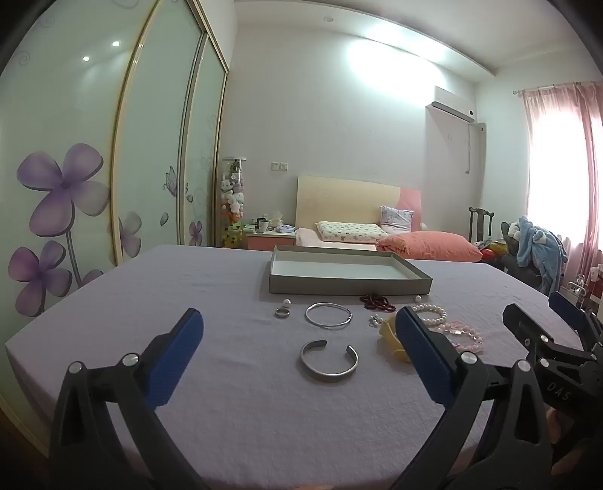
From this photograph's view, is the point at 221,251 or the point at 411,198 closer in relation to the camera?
the point at 221,251

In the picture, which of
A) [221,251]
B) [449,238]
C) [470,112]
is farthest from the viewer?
[470,112]

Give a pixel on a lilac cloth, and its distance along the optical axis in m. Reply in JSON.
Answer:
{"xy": [189, 294], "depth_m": 0.364}

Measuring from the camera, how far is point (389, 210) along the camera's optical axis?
7.848 feet

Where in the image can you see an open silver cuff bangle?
(329,361)

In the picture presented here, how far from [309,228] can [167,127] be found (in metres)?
1.71

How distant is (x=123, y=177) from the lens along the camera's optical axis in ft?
2.67

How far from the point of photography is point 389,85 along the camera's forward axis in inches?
86.93

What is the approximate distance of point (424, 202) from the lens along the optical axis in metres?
2.60

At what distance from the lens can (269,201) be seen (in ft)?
8.05

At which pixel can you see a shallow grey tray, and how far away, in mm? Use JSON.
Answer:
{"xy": [349, 285], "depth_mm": 407}

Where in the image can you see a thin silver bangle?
(328, 316)

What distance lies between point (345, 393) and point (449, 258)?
4.918 ft

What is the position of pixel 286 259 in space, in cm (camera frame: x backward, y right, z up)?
(-58.9, -3.5, -3.2)

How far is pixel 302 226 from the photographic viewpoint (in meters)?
2.46

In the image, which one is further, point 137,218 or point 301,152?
point 301,152

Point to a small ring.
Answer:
(282,312)

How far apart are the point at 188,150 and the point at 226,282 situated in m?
1.53

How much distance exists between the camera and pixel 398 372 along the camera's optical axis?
0.727ft

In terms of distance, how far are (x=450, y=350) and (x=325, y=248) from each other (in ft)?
1.77

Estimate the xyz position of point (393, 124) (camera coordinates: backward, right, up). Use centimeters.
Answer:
(-234.7, 111.4, 145.6)

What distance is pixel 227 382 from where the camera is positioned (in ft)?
0.65
